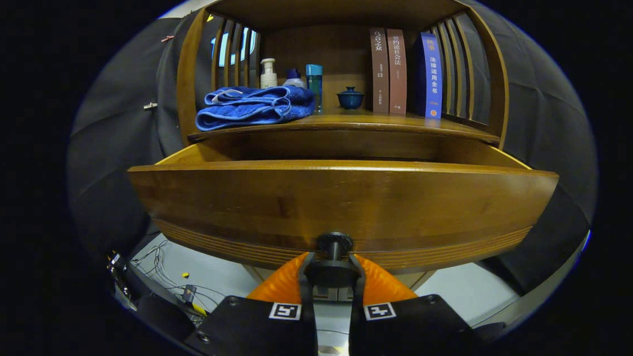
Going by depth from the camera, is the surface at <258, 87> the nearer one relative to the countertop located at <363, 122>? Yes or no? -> No.
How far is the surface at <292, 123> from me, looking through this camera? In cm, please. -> 23.8 centimeters.
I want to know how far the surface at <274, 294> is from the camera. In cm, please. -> Somewhere near 7.5 centimeters.
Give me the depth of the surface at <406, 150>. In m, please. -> The depth is 0.333 meters.
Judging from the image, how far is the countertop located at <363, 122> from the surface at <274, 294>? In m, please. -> 0.231 meters or so.
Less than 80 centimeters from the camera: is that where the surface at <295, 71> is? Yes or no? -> Yes.
